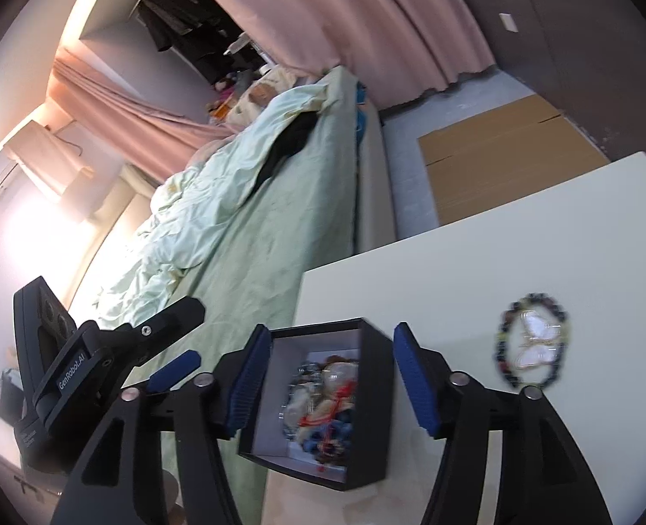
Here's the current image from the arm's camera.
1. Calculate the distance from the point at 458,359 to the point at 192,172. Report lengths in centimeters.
144.7 cm
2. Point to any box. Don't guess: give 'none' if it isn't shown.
373,373
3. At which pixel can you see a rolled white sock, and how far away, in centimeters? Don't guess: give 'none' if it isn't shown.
none
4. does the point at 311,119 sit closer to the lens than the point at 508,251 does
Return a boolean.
False
